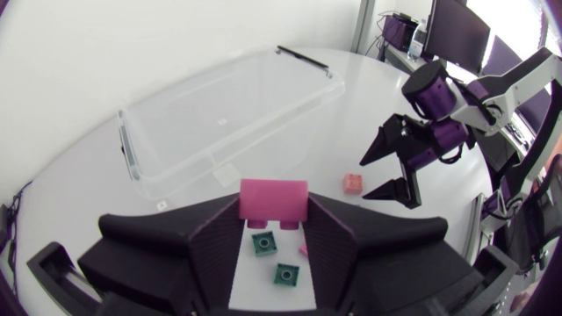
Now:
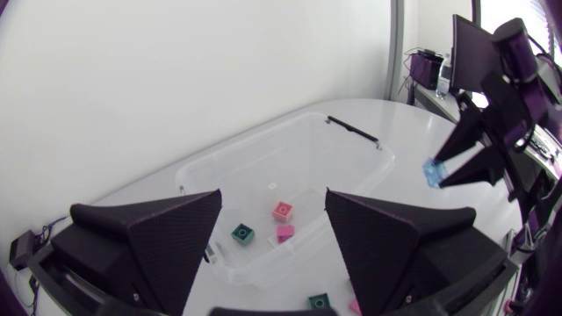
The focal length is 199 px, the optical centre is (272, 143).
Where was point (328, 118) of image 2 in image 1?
[278, 48]
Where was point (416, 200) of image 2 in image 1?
hidden
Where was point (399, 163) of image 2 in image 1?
[360, 108]
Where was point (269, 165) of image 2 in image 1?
[214, 93]
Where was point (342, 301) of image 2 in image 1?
[293, 242]
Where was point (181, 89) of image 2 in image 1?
[139, 31]
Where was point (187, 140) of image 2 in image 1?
[143, 82]
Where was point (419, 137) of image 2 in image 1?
[384, 88]
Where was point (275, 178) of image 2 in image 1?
[222, 108]
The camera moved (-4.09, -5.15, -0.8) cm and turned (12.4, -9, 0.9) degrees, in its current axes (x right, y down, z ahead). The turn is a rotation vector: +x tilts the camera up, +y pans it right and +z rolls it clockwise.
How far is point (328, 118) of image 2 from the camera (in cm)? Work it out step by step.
Same point in image 1: (278, 48)
Lens distortion: too large to triangulate
Depth by eye ≈ 35.1 cm
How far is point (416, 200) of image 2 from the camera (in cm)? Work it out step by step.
Same point in image 1: hidden, so can't triangulate
Depth by eye ≈ 37.0 cm
